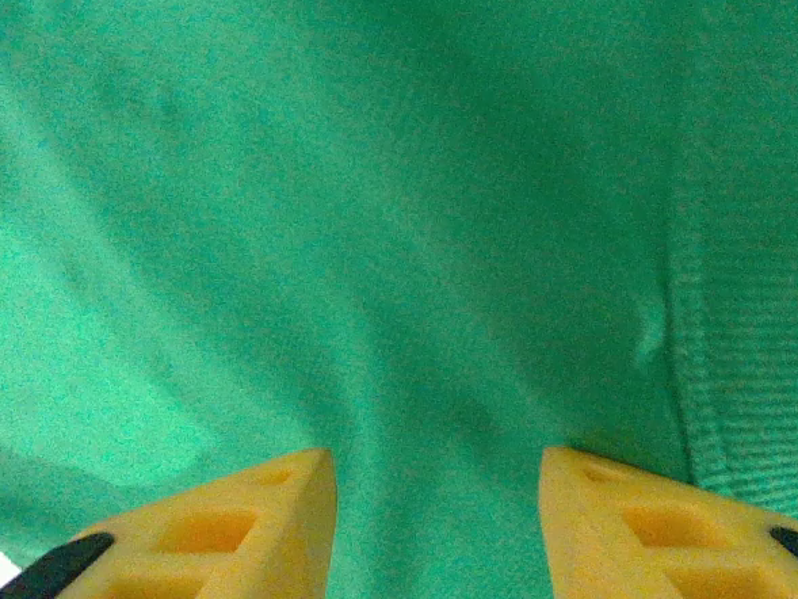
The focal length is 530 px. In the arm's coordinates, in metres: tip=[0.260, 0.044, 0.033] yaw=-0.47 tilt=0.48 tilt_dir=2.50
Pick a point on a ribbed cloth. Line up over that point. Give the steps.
Ribbed cloth: pixel (768, 232)
Going straight down, the gripper lands at: (479, 414)
Gap right in the picture ≈ 0.043 m
Gap up in the picture ≈ 0.043 m
Picture right, in the arm's axes = (cos(yaw), sin(yaw)) = (cos(-0.47), sin(-0.47)) = (0.892, -0.453)
Picture up, in the arm's axes = (-sin(yaw), cos(yaw)) = (0.453, 0.892)
Move = gap right · picture right + gap up · picture up = 0.043 · (0.892, -0.453) + 0.043 · (0.453, 0.892) = (0.058, 0.019) m
Goal = tip + move = (0.260, 0.044) + (0.058, 0.019) = (0.318, 0.063) m
Length of the move = √(0.058² + 0.019²) = 0.061 m
Lined up before the move (within 0.02 m)? 0.061 ≥ 0.02, so no
